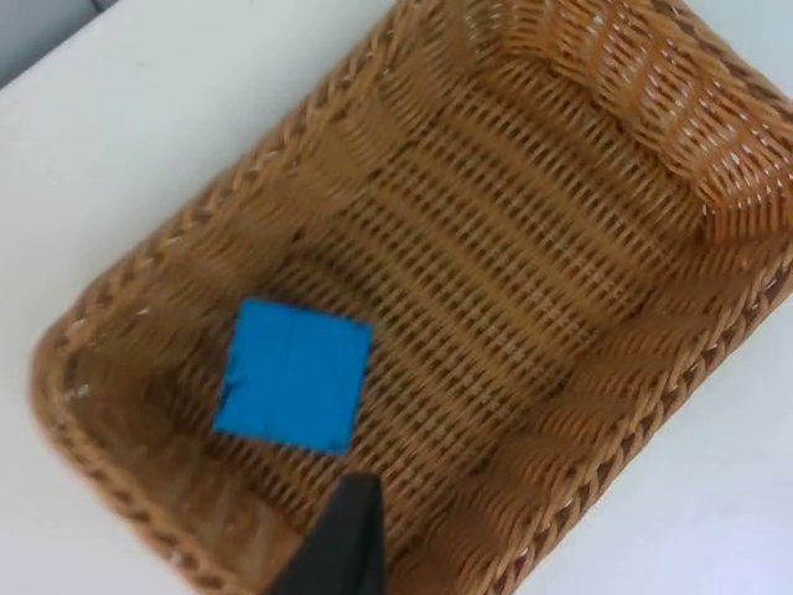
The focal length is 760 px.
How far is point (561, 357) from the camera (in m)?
0.336
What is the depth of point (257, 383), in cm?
27.3
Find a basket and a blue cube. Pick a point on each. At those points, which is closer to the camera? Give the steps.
Basket: pixel (595, 161), depth ~ 34.4 cm
Blue cube: pixel (294, 376), depth ~ 27.4 cm
Compare the depths: 27.4 < 34.4
Closer to the camera: blue cube
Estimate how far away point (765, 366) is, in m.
0.364
